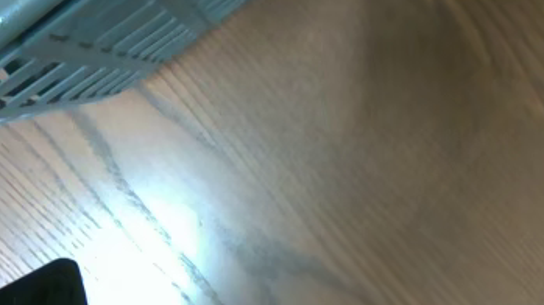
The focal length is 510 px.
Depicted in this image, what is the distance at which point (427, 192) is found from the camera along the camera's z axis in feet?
1.17

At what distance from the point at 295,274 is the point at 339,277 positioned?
0.101 feet

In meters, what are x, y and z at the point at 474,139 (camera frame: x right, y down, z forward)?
(0.146, -0.009, 0.352)

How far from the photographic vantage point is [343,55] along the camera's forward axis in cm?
34.9

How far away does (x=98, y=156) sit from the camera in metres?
0.36

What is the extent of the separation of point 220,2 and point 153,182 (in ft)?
0.47

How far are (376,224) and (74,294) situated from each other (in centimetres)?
27.9

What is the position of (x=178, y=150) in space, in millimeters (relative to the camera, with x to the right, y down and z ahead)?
(-63, -2, 355)

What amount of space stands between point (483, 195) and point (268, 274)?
16.3 centimetres

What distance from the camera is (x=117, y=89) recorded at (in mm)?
328

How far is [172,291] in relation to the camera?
1.188ft

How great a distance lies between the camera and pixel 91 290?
1.190 ft

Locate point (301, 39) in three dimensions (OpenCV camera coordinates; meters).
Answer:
(0.021, -0.079, 0.349)

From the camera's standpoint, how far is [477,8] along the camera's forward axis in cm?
34.6

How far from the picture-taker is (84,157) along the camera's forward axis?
1.169 ft

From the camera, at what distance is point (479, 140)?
1.156ft

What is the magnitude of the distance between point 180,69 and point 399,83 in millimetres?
153

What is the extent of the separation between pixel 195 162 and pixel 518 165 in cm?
23.0
